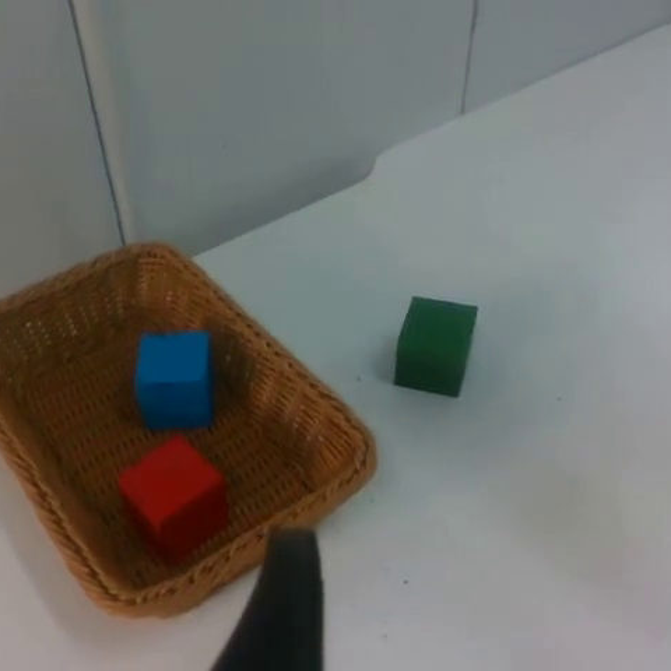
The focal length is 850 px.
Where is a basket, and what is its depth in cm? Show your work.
Position in the image: (4, 418)
Endpoints: (27, 494), (271, 337)
Apparent span = √((271 − 27)² + (494 − 337)²) = 290 px
Real span ≈ 19.7 cm
Distance = focal length × real span ÷ apparent span = 850 × 19.7 ÷ 290 = 57.7 cm
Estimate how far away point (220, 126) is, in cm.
74.8
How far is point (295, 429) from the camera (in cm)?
58.8
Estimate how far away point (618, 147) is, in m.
0.857
